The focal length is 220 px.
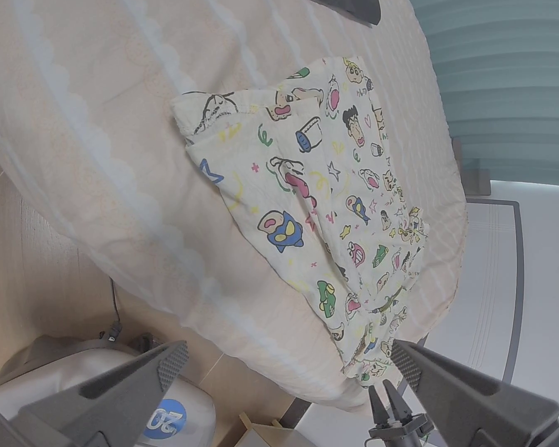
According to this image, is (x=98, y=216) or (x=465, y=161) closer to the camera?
(x=98, y=216)

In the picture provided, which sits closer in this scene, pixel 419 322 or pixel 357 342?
pixel 357 342

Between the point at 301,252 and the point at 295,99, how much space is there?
5.89 inches

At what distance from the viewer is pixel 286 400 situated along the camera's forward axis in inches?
33.70

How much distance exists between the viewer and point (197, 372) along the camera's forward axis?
582 millimetres

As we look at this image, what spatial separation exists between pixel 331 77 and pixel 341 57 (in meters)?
0.064

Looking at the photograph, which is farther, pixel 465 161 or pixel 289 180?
pixel 465 161

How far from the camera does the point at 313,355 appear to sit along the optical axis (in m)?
0.271

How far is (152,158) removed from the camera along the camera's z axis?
0.449ft

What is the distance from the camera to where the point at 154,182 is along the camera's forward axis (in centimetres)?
13.9

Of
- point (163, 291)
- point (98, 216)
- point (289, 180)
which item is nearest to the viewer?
point (98, 216)

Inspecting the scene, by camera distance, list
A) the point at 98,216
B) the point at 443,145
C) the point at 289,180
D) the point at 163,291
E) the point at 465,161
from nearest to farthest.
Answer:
the point at 98,216
the point at 163,291
the point at 289,180
the point at 443,145
the point at 465,161

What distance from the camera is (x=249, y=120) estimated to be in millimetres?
159

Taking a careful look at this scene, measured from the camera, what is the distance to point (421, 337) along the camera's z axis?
0.584 metres

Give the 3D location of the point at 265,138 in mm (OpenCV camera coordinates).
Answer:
(-12, -72, 177)

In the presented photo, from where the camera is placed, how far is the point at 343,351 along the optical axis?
296 mm

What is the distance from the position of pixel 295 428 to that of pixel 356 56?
4.469 ft

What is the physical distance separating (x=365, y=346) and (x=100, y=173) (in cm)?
42.7

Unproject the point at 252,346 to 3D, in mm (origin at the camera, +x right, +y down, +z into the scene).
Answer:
(-31, 138, 221)

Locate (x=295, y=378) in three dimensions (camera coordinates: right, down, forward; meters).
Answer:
(0.023, 0.234, 0.279)

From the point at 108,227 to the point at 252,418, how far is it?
1028 millimetres

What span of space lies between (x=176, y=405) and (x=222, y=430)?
57.2 cm

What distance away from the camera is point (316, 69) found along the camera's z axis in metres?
0.230
